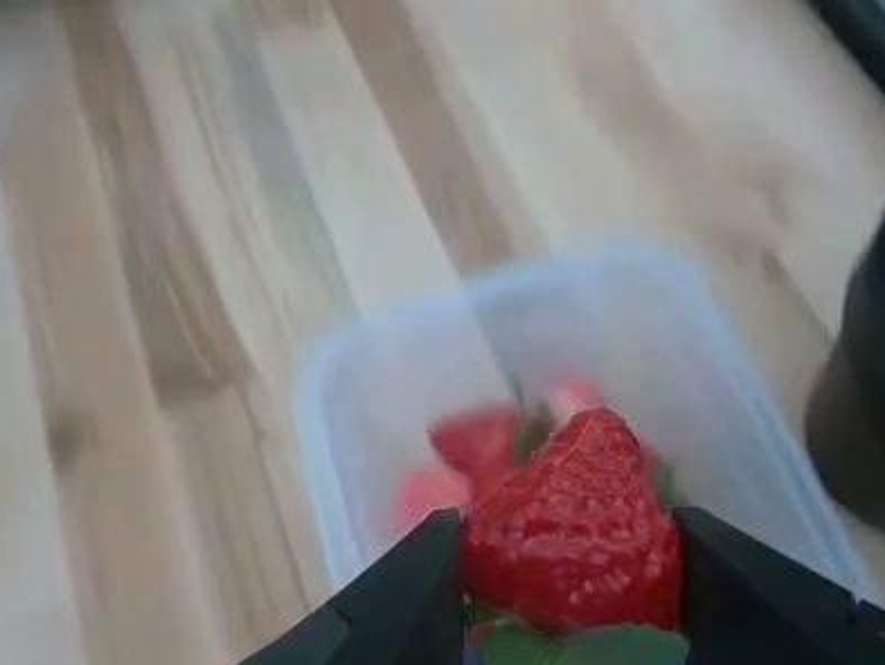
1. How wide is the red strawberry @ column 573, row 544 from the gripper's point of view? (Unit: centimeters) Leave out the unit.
2.6
